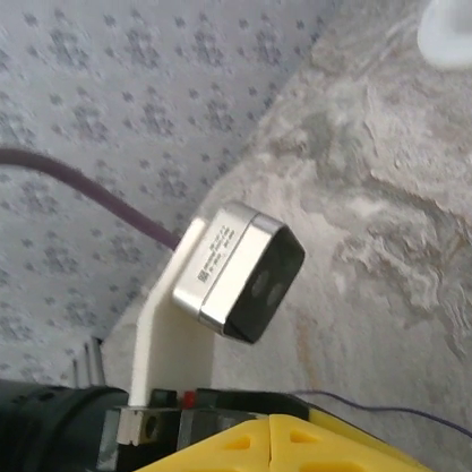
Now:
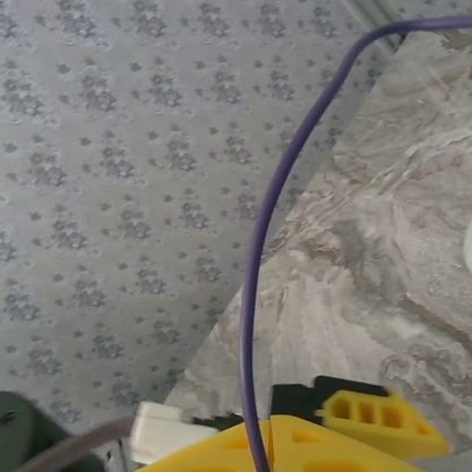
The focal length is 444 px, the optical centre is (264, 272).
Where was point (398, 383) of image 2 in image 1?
[352, 264]
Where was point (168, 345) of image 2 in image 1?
[128, 264]
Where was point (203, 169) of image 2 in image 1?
[168, 67]
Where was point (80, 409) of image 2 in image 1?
[32, 326]
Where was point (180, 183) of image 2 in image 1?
[142, 81]
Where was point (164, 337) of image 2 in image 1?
[124, 255]
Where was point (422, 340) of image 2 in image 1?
[383, 215]
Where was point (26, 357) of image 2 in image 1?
out of view
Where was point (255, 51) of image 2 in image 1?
out of view
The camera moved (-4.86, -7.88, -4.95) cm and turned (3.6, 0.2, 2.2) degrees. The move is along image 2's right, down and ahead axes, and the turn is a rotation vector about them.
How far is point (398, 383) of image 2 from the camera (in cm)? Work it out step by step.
Same point in image 1: (352, 264)
Lens distortion: small
With the camera's turn undone = (352, 264) rotated by (-3.6, -0.2, -2.2) degrees = (351, 289)
Parallax in y = 289 - 383 = -94 px
Pixels from centre = 289 - 272 = 17 px
Depth = (focal length · move down - pixels from centre · move ahead) / parallax = (444 · (-7.88) - 17 · (-4.95)) / (-94) = (-3498.72 - (-84.15)) / (-94) = -3414.57 / (-94) = 36.3 cm
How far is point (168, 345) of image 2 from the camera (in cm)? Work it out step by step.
Same point in image 1: (128, 264)
Lens distortion: small
With the camera's turn undone = (128, 264) rotated by (-3.6, -0.2, -2.2) degrees = (126, 297)
Parallax in y = 297 - 345 = -48 px
Pixels from centre = 297 - 272 = 25 px
Depth = (focal length · move down - pixels from centre · move ahead) / parallax = (444 · (-7.88) - 25 · (-4.95)) / (-48) = (-3498.72 - (-123.75)) / (-48) = -3374.97 / (-48) = 70.3 cm
